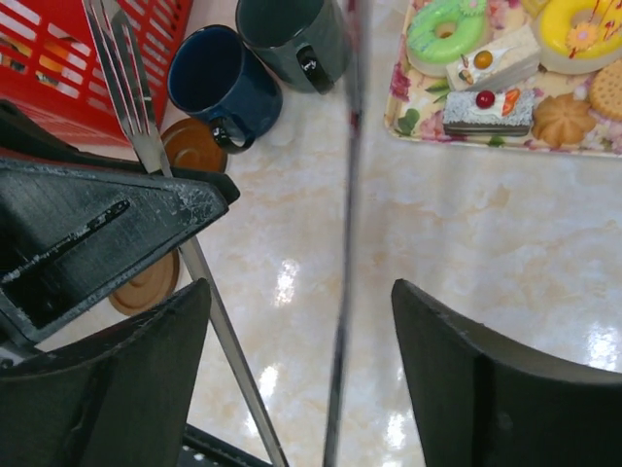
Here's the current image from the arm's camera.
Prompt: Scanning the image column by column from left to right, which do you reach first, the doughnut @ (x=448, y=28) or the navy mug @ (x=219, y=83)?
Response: the navy mug

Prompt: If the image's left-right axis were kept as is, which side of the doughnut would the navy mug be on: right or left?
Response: left

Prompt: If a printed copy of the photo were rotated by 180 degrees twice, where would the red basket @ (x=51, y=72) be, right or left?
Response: left

